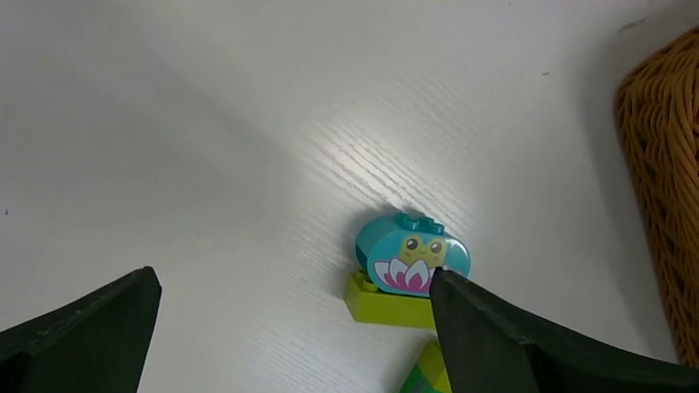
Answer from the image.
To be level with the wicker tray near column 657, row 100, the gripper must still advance 13.9 cm.
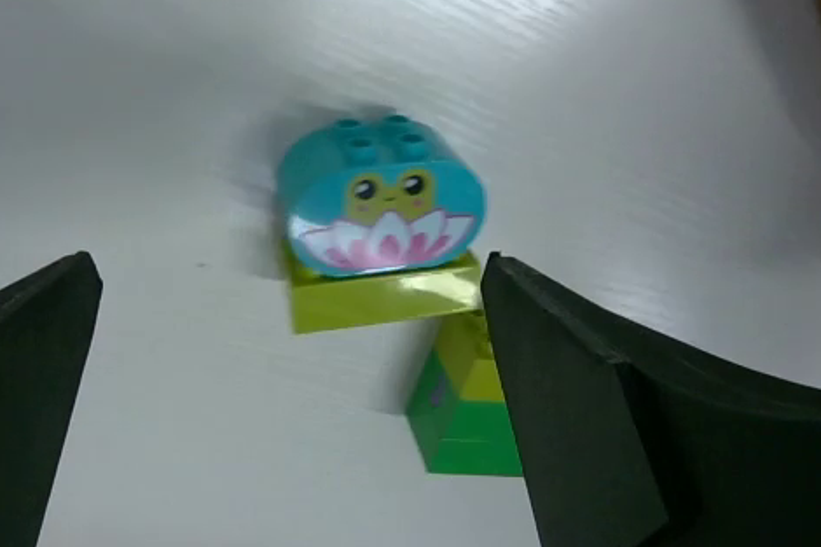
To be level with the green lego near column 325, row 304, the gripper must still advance 3.0 cm.
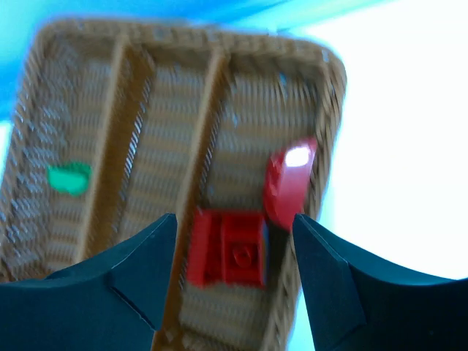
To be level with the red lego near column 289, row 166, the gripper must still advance 5.6 cm.
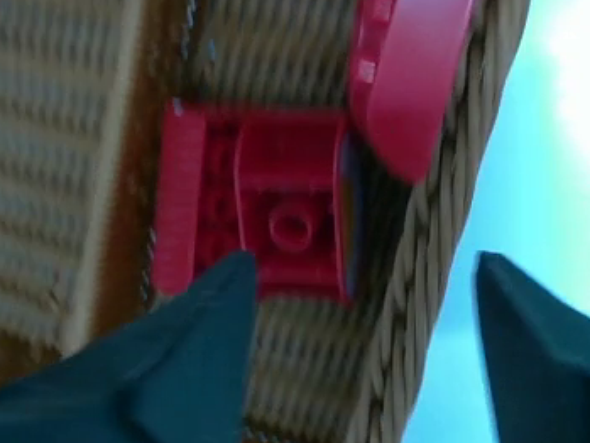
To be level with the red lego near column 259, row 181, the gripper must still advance 4.6 cm.
